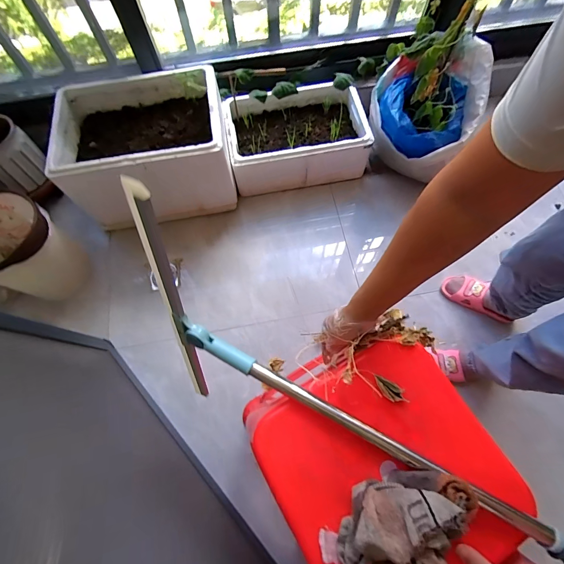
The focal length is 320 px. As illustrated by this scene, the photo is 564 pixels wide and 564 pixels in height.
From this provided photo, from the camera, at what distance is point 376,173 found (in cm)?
118.5

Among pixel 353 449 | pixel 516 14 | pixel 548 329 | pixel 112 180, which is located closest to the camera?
pixel 353 449

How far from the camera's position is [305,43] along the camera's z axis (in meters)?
1.144

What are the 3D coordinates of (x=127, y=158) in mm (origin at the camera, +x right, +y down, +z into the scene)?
(-408, -327, 849)

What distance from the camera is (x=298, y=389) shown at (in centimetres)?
45.2

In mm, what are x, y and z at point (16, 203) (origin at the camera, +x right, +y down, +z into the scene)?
(-694, -205, 838)

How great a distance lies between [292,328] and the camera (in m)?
1.003

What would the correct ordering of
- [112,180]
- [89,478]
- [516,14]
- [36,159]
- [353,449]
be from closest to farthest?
[353,449] → [89,478] → [112,180] → [36,159] → [516,14]

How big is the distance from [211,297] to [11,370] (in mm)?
585

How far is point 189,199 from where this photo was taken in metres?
1.029

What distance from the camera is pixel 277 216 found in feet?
3.765

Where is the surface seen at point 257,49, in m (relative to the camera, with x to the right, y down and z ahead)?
(-0.086, -0.819, 1.129)

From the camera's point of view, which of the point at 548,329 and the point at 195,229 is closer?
the point at 548,329

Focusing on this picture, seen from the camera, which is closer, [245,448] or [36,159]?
[245,448]

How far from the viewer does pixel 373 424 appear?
435 mm

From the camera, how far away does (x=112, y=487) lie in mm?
758

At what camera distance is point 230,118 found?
1.088 meters

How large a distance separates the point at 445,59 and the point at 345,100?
1.262ft

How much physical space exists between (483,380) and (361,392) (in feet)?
2.133

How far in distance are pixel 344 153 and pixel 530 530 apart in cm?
98.3

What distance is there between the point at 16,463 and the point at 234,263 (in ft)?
2.399

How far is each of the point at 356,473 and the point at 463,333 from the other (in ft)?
2.276

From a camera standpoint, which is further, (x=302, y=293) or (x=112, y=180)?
(x=302, y=293)
